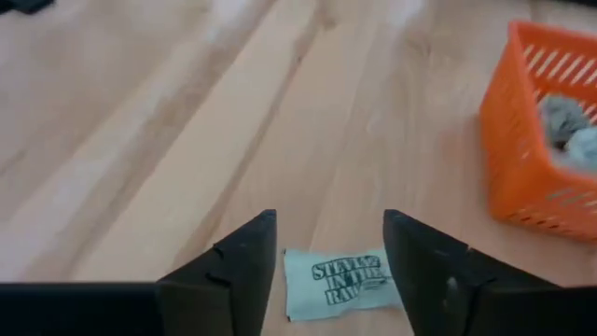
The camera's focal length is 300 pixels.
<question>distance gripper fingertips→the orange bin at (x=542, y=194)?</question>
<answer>9.7 centimetres.</answer>
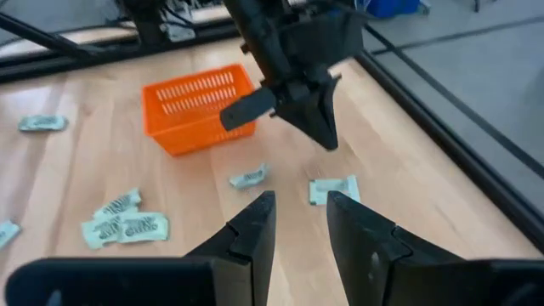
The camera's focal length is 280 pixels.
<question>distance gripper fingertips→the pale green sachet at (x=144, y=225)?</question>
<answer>26.0 centimetres.</answer>
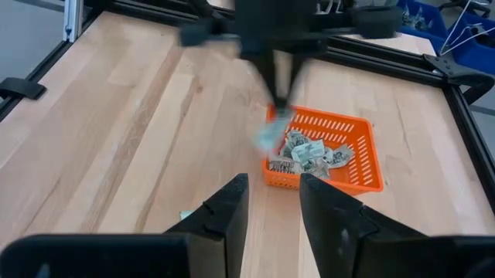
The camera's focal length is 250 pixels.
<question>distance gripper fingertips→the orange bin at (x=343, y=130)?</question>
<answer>29.7 centimetres.</answer>
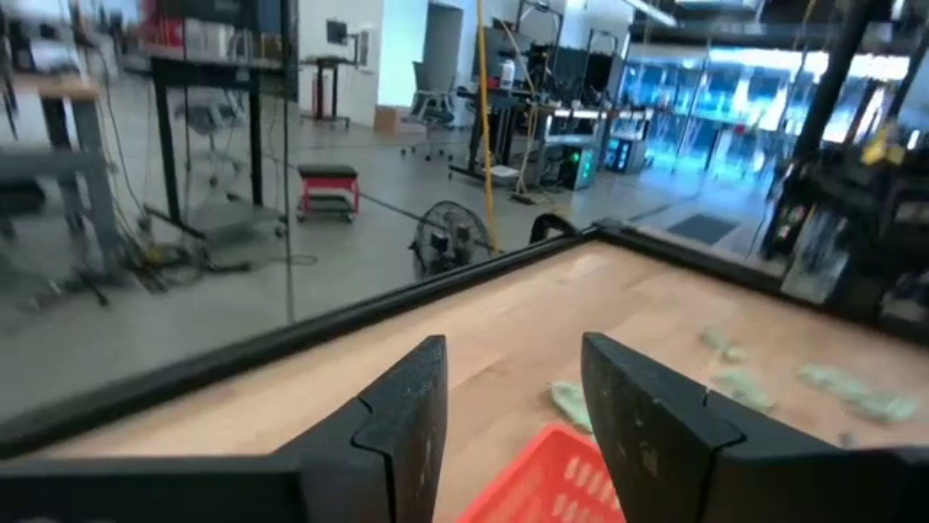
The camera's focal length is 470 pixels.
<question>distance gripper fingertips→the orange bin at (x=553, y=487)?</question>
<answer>18.8 centimetres.</answer>
